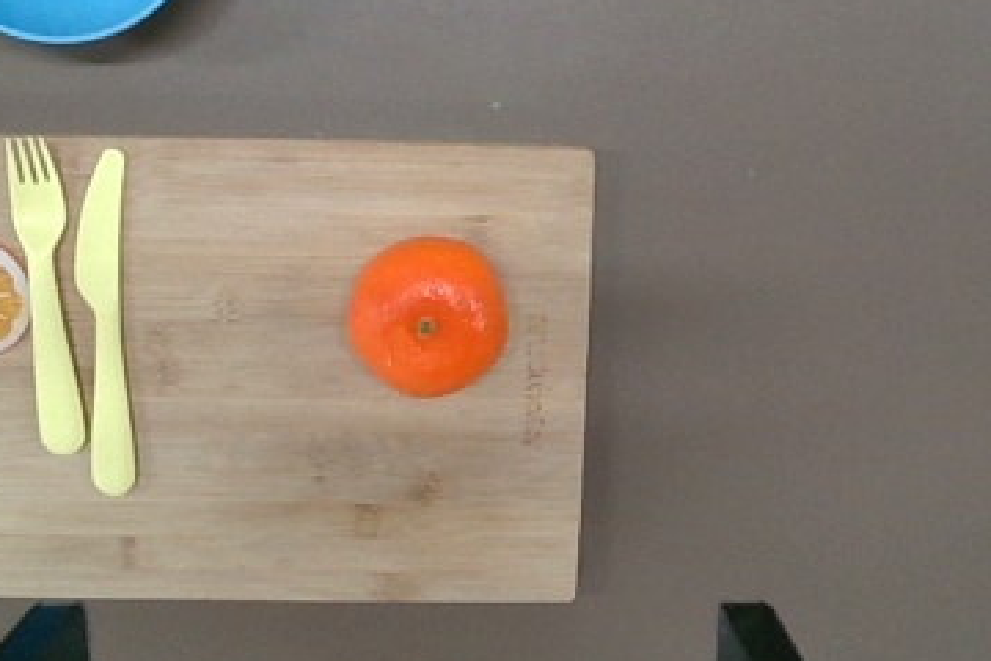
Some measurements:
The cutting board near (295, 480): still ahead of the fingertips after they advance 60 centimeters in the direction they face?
no
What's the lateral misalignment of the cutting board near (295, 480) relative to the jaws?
left: 8.1 centimeters
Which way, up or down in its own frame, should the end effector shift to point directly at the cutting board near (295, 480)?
down
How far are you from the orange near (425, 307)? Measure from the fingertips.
about 31.1 centimeters
